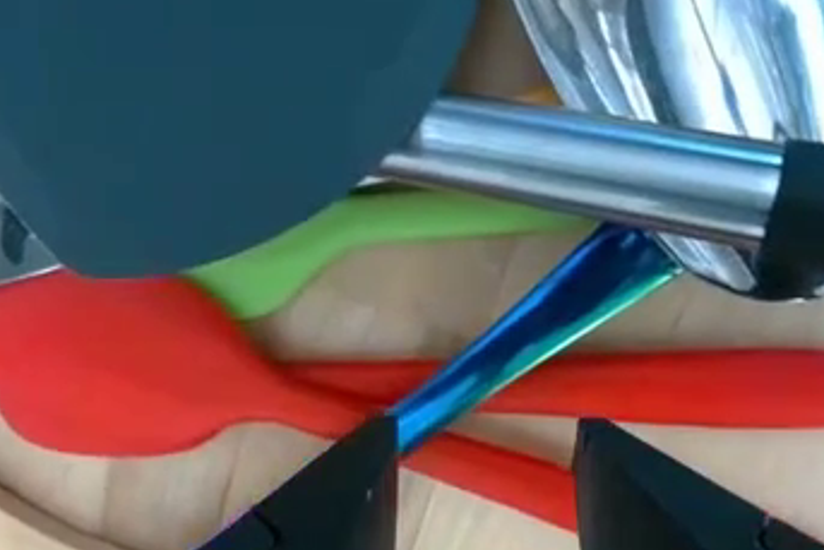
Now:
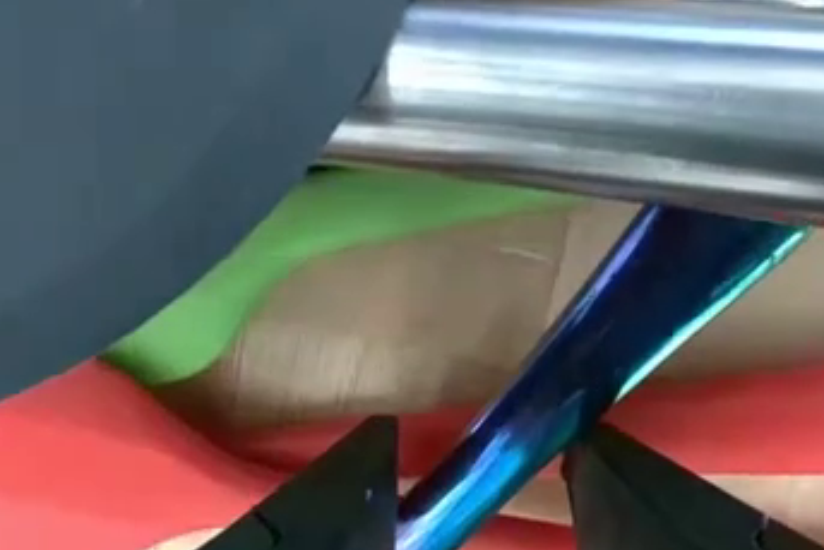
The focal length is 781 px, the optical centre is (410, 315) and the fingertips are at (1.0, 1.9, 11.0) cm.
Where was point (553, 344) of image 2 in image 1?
[506, 326]
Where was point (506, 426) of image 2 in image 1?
[464, 376]
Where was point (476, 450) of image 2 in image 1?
[442, 389]
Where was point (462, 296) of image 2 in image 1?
[442, 289]
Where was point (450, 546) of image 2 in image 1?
[411, 449]
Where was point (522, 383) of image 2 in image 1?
[482, 349]
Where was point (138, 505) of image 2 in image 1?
[208, 402]
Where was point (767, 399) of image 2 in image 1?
[630, 371]
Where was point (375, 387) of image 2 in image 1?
[380, 342]
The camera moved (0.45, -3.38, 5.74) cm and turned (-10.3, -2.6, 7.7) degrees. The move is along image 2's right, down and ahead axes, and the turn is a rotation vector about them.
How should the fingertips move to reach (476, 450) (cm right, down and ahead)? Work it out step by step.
Match in image 1: (442, 389)
Lens distortion: small
Without the rotation = (442, 389) rotated by (10.3, 2.6, -7.7) degrees = (478, 241)
Shift in y = 241 − 450 = -209 px
Pixels from centre = 241 − 315 = -74 px
Depth = (focal length × move down − pixels from centre × move ahead) ÷ shift = (781 × (-3.38) − (-74) × 5.74) ÷ (-209) = (-2639.78 − (-424.76)) ÷ (-209) = -2215.02 ÷ (-209) = 10.6 cm
Right of the camera = (x − centre x) × depth ÷ focal length = (476 − 410) × 10.6 ÷ 781 = 0.9 cm
Down from the camera = (y − centre y) × depth ÷ focal length = (450 − 315) × 10.6 ÷ 781 = 1.8 cm
Offset = (right, down, depth) − fingertips = (0.9, 1.8, 10.6) − (1.0, 1.9, 11.0) = (-0.1, -0.1, -0.4) cm
Would the fingertips close on that exact spot? yes
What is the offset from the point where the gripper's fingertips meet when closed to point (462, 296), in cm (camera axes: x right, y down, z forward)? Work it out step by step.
Match in image 1: (442, 289)
Lens distortion: small
Without the rotation = (442, 289) rotated by (10.3, 2.6, -7.7) degrees = (465, 140)
Shift in y = 140 − 296 = -156 px
Pixels from centre = 140 − 315 = -175 px
Depth = (focal length × move down − pixels from centre × move ahead) ÷ shift = (781 × (-3.38) − (-175) × 5.74) ÷ (-156) = (-2639.78 − (-1004.5)) ÷ (-156) = -1635.28 ÷ (-156) = 10.5 cm
Right of the camera = (x − centre x) × depth ÷ focal length = (462 − 410) × 10.5 ÷ 781 = 0.7 cm
Down from the camera = (y − centre y) × depth ÷ focal length = (296 − 315) × 10.5 ÷ 781 = -0.3 cm
Offset = (right, down, depth) − fingertips = (0.7, -0.3, 10.5) − (1.0, 1.9, 11.0) = (-0.3, -2.2, -0.5) cm
Would the fingertips close on that exact spot? no
